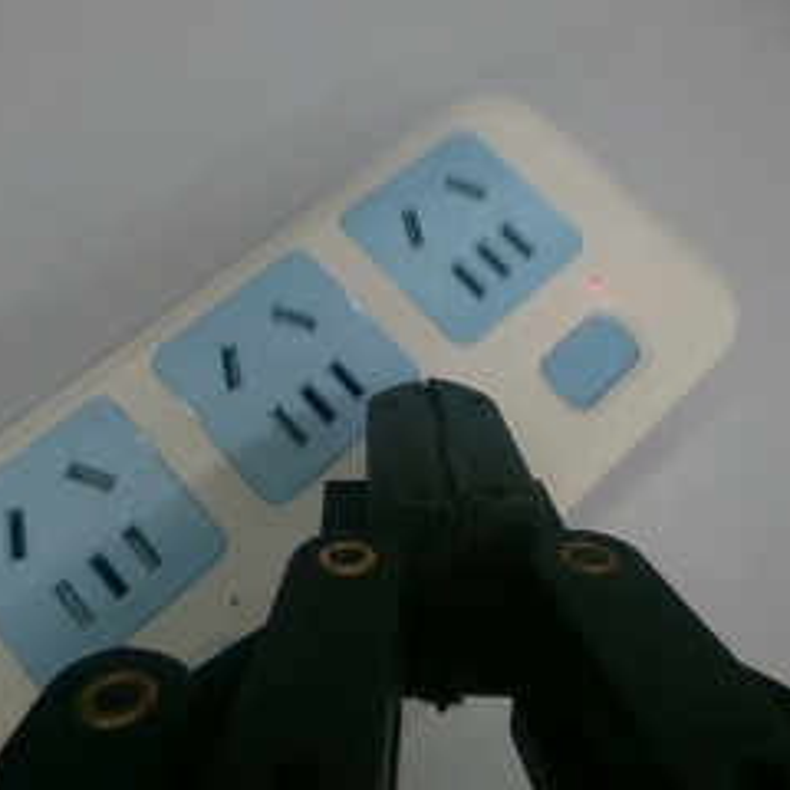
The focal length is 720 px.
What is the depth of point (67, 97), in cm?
17.0
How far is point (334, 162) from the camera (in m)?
0.169
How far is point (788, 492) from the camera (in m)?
0.149
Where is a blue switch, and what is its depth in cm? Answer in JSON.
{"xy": [590, 360], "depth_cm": 12.5}
